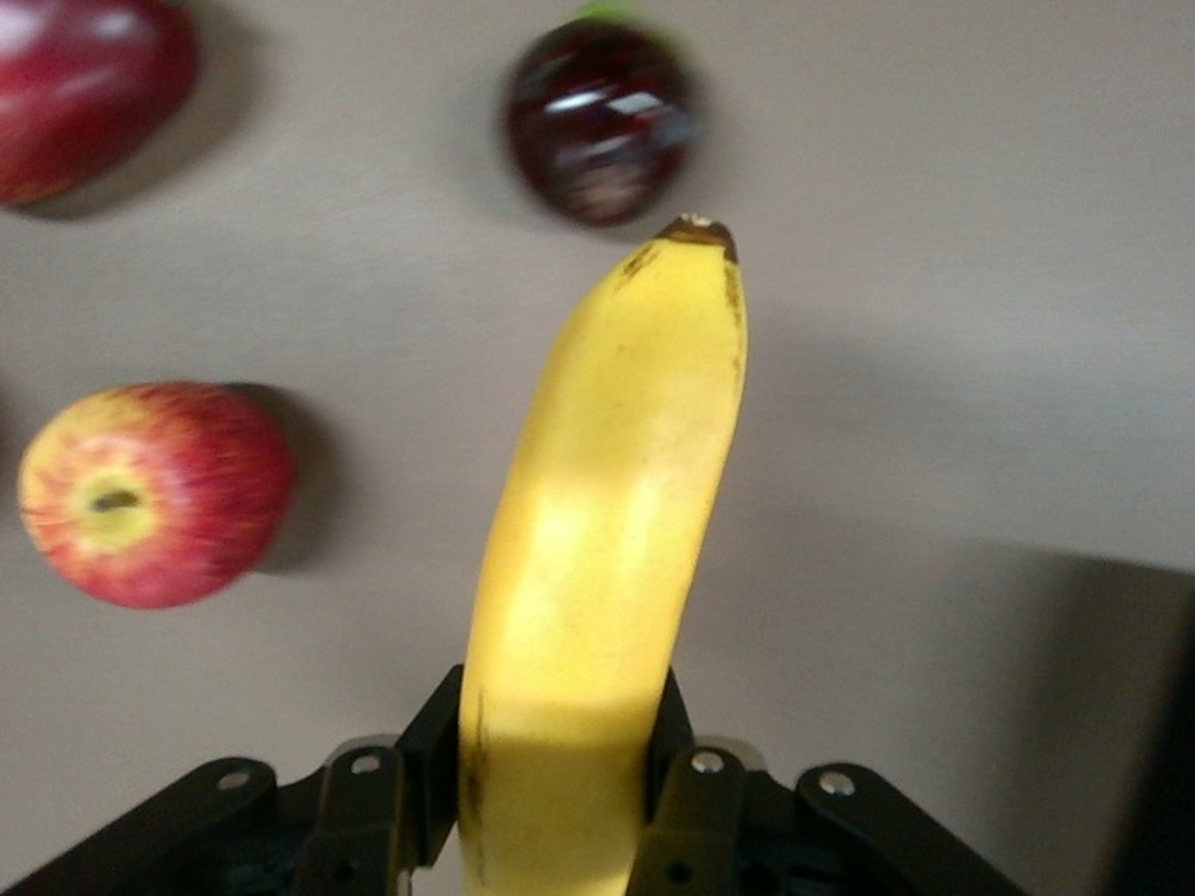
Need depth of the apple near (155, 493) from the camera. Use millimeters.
About 213mm from the camera.
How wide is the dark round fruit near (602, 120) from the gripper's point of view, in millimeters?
About 56mm across.
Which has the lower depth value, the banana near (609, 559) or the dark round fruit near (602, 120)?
Closer: the banana
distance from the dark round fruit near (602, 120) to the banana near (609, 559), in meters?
About 0.143m, straight-line.
